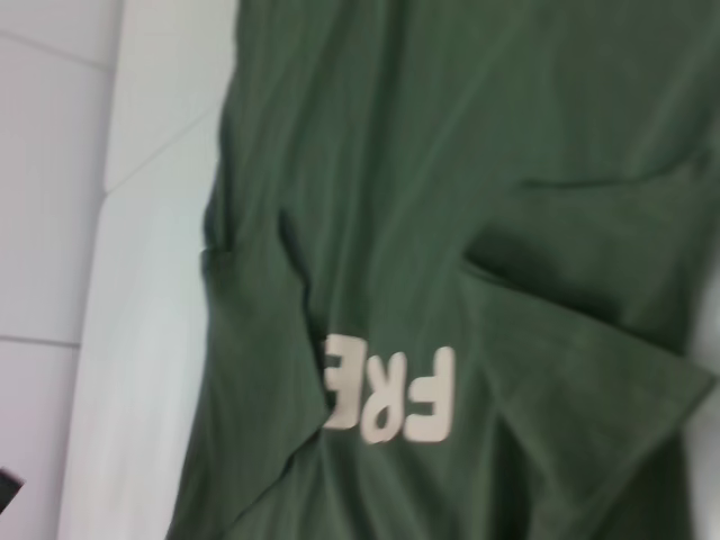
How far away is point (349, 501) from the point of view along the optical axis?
0.38 meters

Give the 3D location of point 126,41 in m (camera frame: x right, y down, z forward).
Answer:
(-0.336, -0.324, 0.964)

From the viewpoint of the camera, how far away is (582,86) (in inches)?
12.07

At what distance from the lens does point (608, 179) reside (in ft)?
0.94

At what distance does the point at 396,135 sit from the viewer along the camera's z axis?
41.1cm

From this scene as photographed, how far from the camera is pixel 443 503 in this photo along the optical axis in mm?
326

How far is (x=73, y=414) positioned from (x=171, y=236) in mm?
320

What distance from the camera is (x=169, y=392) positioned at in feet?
2.07

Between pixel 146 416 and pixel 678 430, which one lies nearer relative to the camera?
pixel 678 430

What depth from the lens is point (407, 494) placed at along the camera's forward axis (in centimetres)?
34.6

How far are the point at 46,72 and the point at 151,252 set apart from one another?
1.247 feet

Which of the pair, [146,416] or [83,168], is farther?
[83,168]

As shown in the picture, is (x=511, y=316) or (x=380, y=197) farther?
(x=380, y=197)

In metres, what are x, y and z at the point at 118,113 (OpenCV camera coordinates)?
(-0.337, -0.216, 0.934)

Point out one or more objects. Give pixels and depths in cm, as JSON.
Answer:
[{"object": "shirt", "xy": [450, 169], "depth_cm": 36.7}]

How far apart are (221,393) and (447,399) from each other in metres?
0.24

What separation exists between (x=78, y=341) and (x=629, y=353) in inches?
31.91

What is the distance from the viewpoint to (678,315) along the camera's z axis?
0.813 feet
